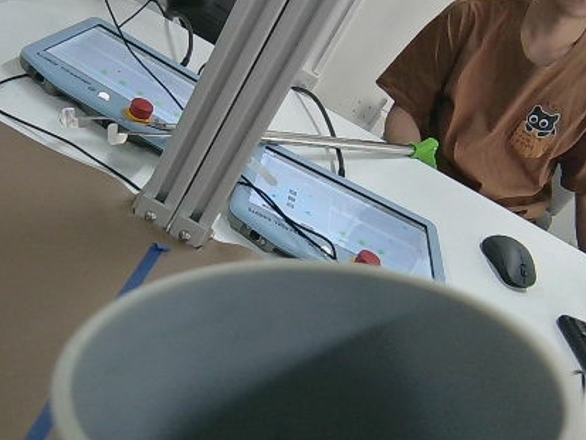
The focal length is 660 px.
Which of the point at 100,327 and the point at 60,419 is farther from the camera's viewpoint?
the point at 100,327

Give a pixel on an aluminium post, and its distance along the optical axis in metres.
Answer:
(251,41), 0.450 metres

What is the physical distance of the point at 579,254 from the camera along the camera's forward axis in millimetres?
1273

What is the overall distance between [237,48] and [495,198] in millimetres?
1189

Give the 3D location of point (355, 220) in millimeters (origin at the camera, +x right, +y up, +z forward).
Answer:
(83, -1, 885)

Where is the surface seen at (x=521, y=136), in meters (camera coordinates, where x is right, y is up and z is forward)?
(0.507, 0.186, 1.503)

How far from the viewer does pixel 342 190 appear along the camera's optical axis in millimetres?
932

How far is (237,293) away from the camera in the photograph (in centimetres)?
14.2

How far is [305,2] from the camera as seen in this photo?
0.433 metres

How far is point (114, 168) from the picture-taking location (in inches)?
29.82

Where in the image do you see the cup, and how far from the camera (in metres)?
(321, 409), 0.152 metres

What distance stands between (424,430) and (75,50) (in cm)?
83.5

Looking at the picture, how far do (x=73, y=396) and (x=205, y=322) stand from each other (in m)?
0.038

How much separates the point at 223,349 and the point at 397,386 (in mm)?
38

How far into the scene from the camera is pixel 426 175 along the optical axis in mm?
1212

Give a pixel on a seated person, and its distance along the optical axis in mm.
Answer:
[520, 111], 1483 mm

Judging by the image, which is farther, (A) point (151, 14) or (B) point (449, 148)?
(B) point (449, 148)

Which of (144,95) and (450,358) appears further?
(144,95)

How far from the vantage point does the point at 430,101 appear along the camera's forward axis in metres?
1.521

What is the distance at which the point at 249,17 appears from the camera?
0.443 m
